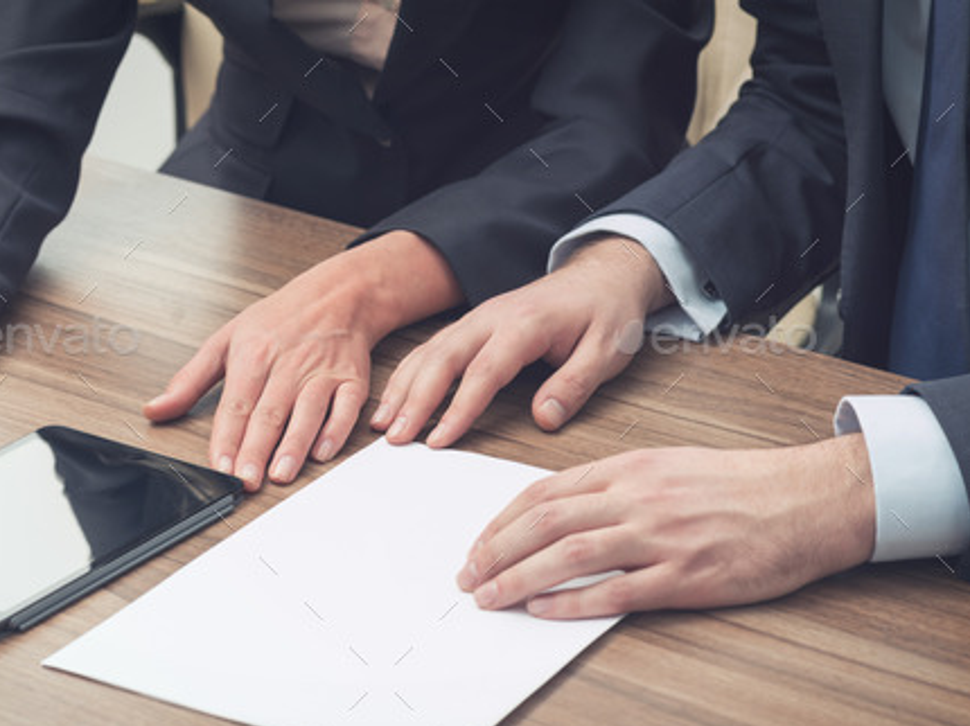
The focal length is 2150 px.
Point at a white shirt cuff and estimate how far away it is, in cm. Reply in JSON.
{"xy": [673, 267], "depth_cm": 116.0}
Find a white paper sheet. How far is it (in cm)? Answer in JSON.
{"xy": [344, 616], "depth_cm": 90.0}
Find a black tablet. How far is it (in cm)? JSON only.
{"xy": [19, 535], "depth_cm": 94.5}
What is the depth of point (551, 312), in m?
1.105
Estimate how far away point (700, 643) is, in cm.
89.0
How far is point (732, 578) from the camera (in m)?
0.910
